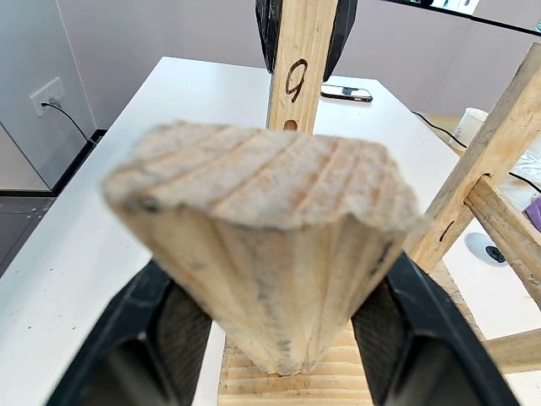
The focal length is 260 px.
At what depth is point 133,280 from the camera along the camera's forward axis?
64mm

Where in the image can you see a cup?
(470, 125)

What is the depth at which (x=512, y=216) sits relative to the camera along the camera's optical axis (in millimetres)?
145

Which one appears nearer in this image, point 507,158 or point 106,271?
point 507,158

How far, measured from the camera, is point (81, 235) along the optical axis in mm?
281

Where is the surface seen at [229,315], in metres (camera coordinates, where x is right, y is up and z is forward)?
(-0.012, -0.027, 0.068)

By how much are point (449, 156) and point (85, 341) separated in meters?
0.599

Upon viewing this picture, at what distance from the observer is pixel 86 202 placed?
1.043 ft

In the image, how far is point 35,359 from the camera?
19.4 cm

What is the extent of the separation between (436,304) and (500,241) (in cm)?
13.2

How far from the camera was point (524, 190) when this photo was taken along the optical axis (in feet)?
1.444

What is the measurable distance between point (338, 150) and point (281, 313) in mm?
43

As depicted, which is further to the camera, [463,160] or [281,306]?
[463,160]

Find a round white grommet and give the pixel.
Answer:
(490,249)

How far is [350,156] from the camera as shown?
0.063 meters

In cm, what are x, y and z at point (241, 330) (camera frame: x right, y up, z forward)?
(-1.0, -3.4, 7.5)

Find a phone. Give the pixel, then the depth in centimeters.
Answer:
(348, 92), 69.3 centimeters

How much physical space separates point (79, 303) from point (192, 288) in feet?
0.776

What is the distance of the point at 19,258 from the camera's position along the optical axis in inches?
10.05

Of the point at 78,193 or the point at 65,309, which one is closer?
the point at 65,309
